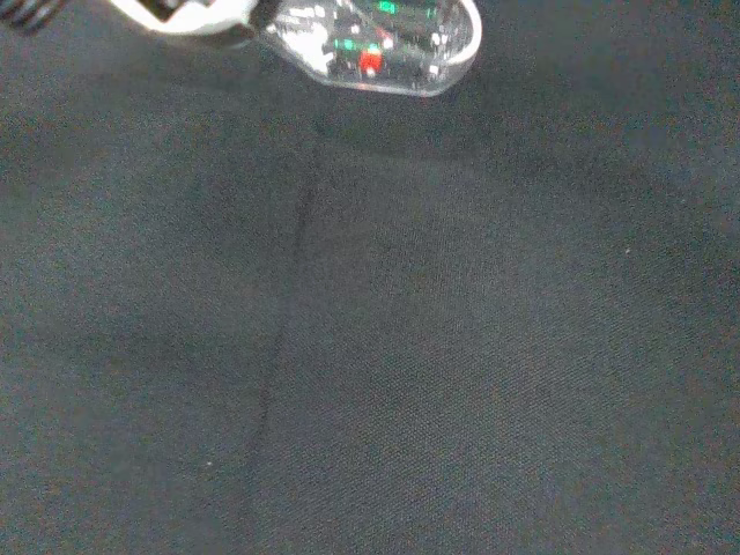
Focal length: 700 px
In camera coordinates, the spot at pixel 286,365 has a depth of 7 in.
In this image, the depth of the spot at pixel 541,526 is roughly 7 in.
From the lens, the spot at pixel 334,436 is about 7 in away.
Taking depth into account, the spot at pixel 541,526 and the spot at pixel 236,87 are 6 in apart.
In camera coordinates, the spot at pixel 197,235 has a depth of 8 in.
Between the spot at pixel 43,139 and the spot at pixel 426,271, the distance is 5 in.
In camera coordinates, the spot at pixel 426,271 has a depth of 8 in.
